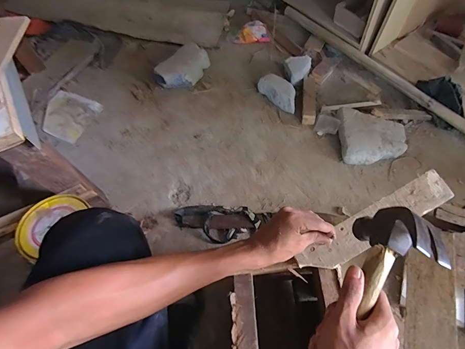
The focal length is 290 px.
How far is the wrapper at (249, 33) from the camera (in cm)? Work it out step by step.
Opposite edges: (232, 41), (270, 38)
Real size ≈ 15.3 cm
Size in pixels = √((270 − 232)² + (41 − 38)²) = 38 px
Distance = focal length × real size / size in pixels = 290 × 15.3 / 38 = 116.8 cm
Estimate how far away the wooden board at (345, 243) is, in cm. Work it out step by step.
Opposite edges: (299, 266), (443, 179)
Real size ≈ 28.1 cm
Size in pixels = √((443 − 299)² + (266 − 179)²) = 168 px
Distance = focal length × real size / size in pixels = 290 × 28.1 / 168 = 48.5 cm
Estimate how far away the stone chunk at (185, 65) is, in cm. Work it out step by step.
Opposite edges: (161, 85), (206, 52)
Real size ≈ 20.4 cm
Size in pixels = √((206 − 161)² + (85 − 52)²) = 56 px
Distance = focal length × real size / size in pixels = 290 × 20.4 / 56 = 105.6 cm
